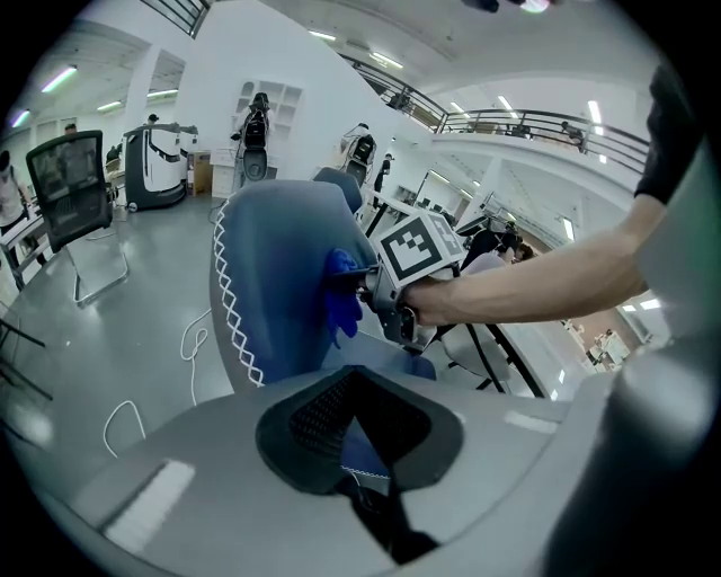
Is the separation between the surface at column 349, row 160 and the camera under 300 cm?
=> Yes
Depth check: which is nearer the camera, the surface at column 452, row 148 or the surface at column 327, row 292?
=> The surface at column 327, row 292
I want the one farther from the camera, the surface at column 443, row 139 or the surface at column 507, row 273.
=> The surface at column 443, row 139
